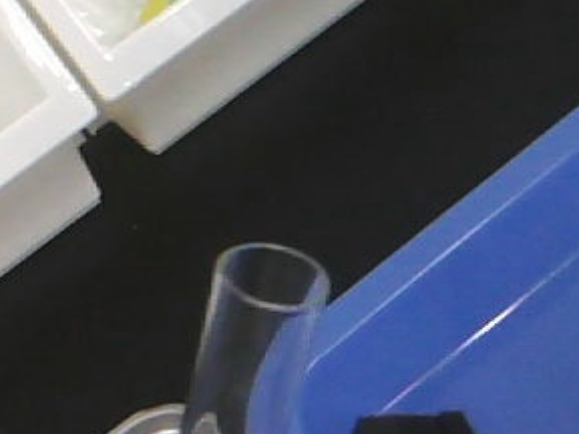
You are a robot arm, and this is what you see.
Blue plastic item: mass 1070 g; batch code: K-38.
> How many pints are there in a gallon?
There are 8 pints in a gallon.
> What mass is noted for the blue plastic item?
The blue plastic item's noted mass is 1070 g.
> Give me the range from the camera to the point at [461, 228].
12.4 inches.
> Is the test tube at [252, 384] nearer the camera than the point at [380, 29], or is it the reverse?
The test tube at [252, 384].
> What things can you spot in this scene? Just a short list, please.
Clear tube, blue plastic tray, white containers, black surface
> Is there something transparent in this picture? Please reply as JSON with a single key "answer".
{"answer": "yes"}
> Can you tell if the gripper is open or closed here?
Can't tell from this view
